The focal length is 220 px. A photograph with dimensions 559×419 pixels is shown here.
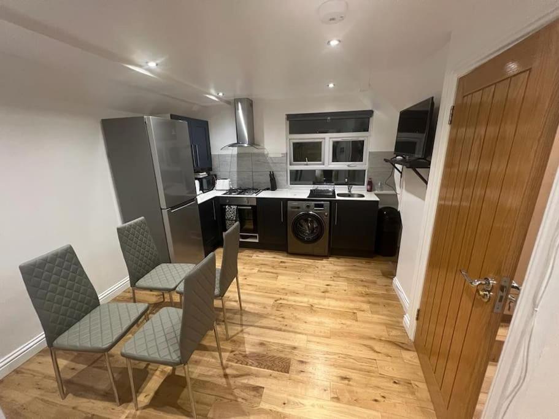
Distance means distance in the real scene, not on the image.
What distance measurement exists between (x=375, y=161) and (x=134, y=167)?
10.5ft

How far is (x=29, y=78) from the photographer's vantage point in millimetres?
1757

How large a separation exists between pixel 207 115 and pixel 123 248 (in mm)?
2750

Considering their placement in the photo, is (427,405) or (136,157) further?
(136,157)

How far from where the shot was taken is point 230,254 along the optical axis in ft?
5.86

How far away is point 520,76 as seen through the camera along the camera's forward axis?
2.76 feet

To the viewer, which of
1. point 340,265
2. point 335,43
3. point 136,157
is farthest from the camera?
point 340,265

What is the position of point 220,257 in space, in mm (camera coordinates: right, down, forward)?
(-889, 731, 3379)

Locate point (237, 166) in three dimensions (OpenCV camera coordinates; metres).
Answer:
(-0.73, -0.75, 3.90)

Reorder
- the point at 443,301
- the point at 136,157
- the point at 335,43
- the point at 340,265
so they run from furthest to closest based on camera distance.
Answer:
1. the point at 340,265
2. the point at 136,157
3. the point at 335,43
4. the point at 443,301

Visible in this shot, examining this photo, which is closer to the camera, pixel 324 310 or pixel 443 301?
pixel 443 301

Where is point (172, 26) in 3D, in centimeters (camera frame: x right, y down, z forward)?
(-64, -110, 134)

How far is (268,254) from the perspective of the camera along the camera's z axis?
349 cm

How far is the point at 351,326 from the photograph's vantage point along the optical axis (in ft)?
6.75

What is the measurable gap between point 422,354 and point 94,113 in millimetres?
3664

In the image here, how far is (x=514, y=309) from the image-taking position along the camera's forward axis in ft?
2.65

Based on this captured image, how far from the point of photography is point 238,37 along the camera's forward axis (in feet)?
4.95

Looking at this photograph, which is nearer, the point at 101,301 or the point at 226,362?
the point at 226,362

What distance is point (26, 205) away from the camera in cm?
180

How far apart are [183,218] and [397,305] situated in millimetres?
2601

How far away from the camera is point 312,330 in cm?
203

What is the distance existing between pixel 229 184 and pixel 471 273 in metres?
3.39

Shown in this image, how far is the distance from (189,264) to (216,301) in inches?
25.4
